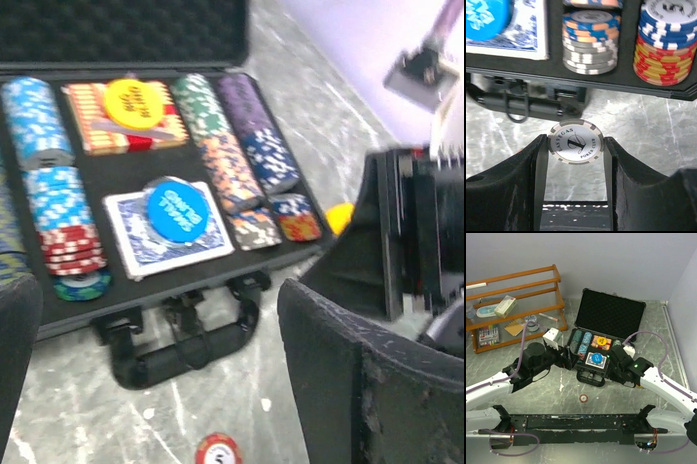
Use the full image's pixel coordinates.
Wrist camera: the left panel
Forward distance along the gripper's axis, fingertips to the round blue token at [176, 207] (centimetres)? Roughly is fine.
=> 14 centimeters
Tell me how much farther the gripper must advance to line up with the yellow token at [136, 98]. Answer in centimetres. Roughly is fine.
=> 23 centimeters
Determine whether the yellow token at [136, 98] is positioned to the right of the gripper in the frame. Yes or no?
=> no
